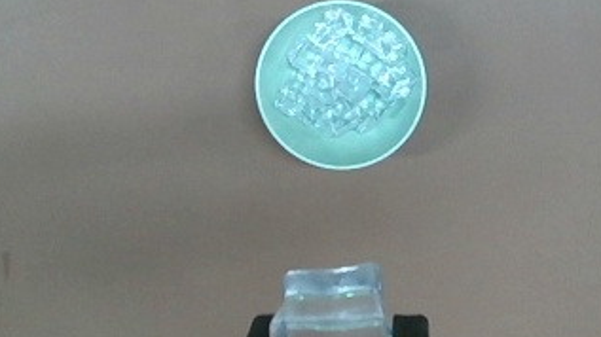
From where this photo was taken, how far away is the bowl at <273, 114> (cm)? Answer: About 59.2 cm
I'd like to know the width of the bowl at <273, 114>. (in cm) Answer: About 13.7 cm
